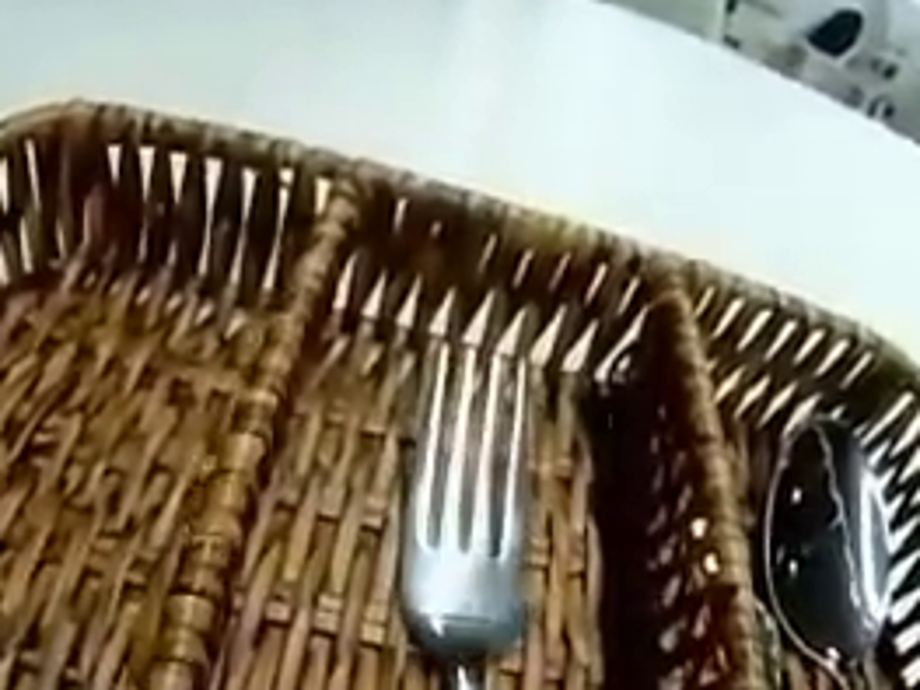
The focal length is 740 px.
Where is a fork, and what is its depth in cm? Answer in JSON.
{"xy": [460, 527], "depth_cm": 15.9}
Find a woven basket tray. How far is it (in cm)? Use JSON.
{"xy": [22, 572], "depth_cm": 12.7}
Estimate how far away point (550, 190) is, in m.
0.295
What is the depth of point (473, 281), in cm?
18.3
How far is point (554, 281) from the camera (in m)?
0.181
